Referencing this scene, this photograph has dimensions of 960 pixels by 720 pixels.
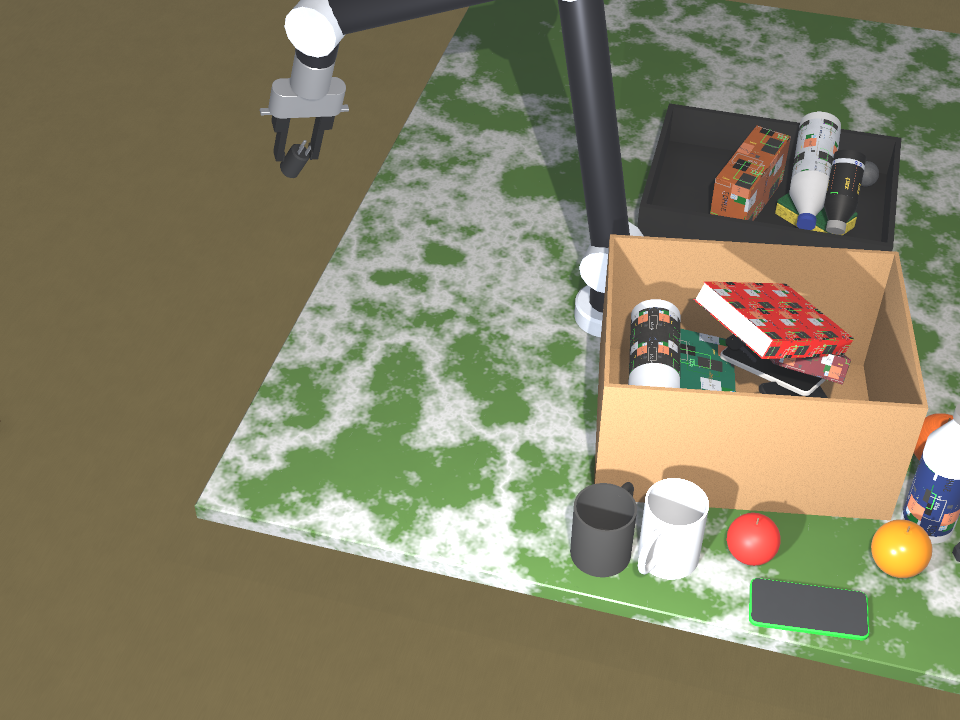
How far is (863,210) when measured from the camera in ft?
7.64

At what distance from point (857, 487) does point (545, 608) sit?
82.1 centimetres

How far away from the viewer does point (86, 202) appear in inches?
130.80

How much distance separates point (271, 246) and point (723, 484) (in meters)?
1.65

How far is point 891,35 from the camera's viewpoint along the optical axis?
272.7 centimetres

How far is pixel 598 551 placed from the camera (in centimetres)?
175.4

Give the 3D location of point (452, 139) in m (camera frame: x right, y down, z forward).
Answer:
(-0.049, -0.395, 2.474)

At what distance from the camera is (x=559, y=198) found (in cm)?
235.4

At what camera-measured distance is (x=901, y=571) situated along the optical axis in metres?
1.75

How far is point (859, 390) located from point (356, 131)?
1.85 metres

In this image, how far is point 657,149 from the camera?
2.33 metres

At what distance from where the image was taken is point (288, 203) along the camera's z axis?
3.32 m

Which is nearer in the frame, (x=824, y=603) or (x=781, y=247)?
(x=824, y=603)

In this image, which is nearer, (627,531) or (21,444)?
(627,531)

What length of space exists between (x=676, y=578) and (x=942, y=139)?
44.39 inches

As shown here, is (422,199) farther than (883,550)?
Yes

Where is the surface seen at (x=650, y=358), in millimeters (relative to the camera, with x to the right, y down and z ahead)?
(230, -2, 1865)
